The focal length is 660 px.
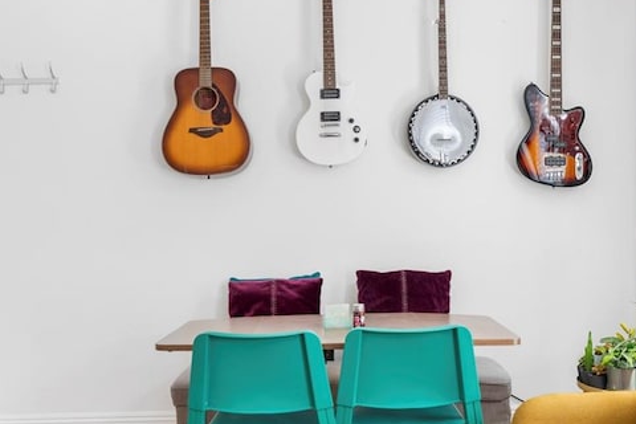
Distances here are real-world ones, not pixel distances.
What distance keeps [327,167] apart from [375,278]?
22.6 inches

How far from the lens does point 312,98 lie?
9.97ft

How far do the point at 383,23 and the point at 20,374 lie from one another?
2.39 m

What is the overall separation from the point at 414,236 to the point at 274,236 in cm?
66

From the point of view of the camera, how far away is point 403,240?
123 inches

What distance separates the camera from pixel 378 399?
1.98 m

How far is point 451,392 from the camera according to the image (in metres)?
1.98

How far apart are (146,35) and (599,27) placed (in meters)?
2.15

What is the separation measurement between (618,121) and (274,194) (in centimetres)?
167

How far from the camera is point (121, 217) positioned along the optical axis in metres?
3.14

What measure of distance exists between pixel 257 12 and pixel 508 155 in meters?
1.37

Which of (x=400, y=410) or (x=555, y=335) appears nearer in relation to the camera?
(x=400, y=410)

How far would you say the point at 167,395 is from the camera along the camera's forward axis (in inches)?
123

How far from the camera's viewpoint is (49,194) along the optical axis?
124 inches

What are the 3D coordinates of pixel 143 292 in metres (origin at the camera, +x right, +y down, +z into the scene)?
(-0.82, 0.38, 3.14)

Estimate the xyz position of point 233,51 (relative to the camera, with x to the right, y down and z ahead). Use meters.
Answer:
(-0.40, -0.76, 3.14)

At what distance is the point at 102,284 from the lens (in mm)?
3144

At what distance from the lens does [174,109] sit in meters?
3.12

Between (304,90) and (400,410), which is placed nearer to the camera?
(400,410)

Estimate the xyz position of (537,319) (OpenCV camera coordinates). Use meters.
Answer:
(1.05, 0.52, 3.12)

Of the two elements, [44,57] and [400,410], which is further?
[44,57]
